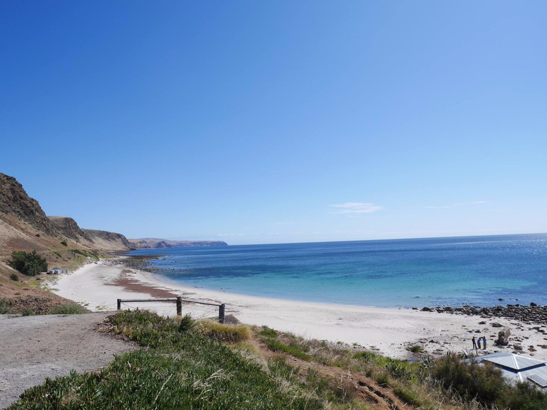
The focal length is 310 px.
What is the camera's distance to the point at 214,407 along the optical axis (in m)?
3.95

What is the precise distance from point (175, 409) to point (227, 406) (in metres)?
0.72

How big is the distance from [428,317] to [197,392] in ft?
81.1

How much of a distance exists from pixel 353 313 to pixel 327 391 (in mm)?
19901

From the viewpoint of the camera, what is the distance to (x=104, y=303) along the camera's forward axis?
79.8 feet

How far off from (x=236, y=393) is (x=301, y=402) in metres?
1.42

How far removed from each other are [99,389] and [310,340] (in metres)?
10.1

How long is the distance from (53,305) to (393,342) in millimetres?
18096

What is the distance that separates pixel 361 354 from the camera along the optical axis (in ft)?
44.2

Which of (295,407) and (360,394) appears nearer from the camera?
(295,407)

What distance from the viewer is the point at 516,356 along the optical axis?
33.7 ft

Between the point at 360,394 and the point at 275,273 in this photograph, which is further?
the point at 275,273

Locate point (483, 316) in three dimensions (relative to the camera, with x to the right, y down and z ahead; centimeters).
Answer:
(1629, 874, 2411)

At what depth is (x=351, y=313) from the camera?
25350mm

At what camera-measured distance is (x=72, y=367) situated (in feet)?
18.2

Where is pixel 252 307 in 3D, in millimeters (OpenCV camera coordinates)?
(-1888, 9139, 27436)

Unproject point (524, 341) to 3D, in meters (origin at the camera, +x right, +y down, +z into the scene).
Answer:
(14.57, 7.95, 18.03)

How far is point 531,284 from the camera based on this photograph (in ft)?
130

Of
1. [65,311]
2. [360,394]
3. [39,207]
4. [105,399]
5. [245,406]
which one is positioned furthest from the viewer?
[39,207]

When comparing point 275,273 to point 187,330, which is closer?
point 187,330

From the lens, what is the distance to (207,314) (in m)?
19.9

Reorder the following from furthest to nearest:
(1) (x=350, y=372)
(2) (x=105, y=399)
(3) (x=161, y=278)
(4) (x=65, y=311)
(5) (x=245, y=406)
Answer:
(3) (x=161, y=278)
(4) (x=65, y=311)
(1) (x=350, y=372)
(5) (x=245, y=406)
(2) (x=105, y=399)

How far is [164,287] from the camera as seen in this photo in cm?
3885
